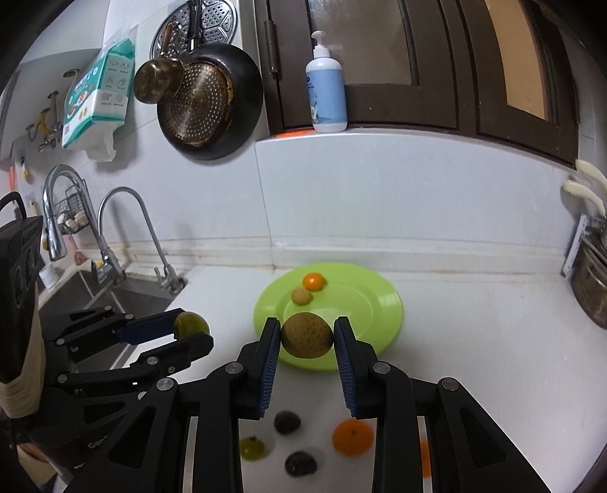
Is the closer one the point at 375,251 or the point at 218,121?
the point at 218,121

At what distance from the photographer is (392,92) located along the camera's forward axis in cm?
31.6

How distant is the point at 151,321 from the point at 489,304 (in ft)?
1.514

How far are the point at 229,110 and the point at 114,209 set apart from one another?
1.672ft

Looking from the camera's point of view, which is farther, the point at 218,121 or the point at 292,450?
the point at 218,121

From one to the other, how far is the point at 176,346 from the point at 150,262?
1.878 ft

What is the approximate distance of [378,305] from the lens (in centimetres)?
33.7

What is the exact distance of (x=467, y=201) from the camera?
0.329 meters

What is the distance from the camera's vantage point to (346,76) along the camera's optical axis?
326mm

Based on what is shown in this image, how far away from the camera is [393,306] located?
0.320 metres

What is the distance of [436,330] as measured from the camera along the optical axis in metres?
0.293

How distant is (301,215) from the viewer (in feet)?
1.369

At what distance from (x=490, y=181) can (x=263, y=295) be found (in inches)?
17.47

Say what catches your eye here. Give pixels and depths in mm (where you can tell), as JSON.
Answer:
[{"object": "white counter", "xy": [474, 341], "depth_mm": 258}, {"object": "loose orange", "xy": [353, 437], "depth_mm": 164}, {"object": "small tan fruit", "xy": [301, 296], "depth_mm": 358}, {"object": "small green fruit", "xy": [252, 448], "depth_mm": 168}, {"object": "sink", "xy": [114, 303]}, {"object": "brownish fruit", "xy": [306, 340], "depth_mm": 109}]

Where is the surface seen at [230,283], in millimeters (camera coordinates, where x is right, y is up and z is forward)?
(-150, -44, 445)

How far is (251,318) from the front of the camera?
14.17 inches

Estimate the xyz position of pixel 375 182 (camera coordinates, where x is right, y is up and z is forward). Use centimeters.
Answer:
(11.2, 12.9, 35.5)
